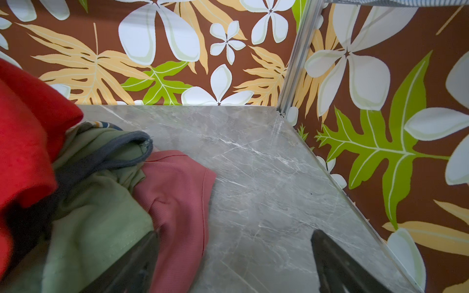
For the fingers to line up with the pink cloth seen at column 177, row 190, the hand should shift 70 millimeters left.
Projected onto the approach axis, the distance from the fingertips to the pink cloth seen at column 177, row 190 comes to 103 millimeters.
